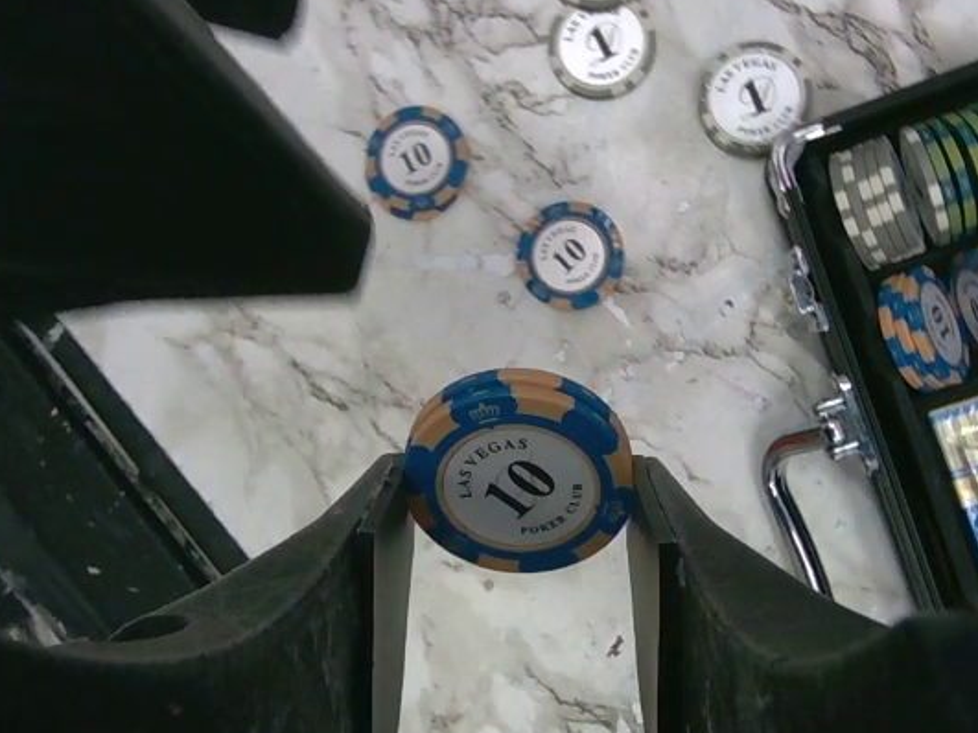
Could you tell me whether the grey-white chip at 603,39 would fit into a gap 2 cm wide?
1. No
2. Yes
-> 1
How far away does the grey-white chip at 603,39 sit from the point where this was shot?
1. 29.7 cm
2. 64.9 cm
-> 1
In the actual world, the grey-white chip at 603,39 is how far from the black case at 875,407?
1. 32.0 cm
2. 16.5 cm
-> 2
